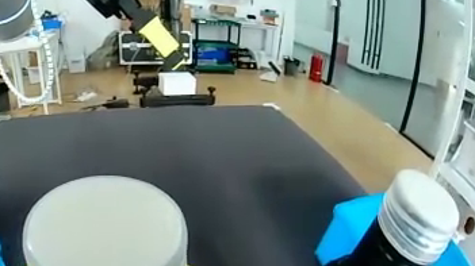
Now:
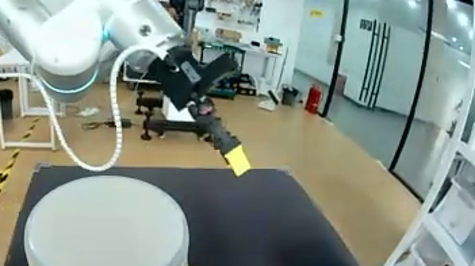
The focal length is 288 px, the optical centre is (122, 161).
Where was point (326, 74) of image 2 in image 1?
[326, 42]
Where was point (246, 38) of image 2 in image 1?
[242, 12]
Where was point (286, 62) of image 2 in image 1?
[283, 32]
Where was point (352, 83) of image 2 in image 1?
[353, 48]
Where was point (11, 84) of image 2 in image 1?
[6, 77]
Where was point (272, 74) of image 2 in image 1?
[271, 46]
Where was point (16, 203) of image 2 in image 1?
hidden
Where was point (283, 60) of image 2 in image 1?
[280, 30]
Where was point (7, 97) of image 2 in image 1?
[3, 90]
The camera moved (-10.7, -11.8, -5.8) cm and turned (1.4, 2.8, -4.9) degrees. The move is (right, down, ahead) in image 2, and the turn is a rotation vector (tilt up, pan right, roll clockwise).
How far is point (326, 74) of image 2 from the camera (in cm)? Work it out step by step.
Match in image 1: (326, 42)
Lens distortion: too large to triangulate
Depth: about 339.3 cm
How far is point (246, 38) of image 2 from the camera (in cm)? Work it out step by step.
Match in image 1: (242, 12)
Lens distortion: too large to triangulate
Depth: about 393.8 cm
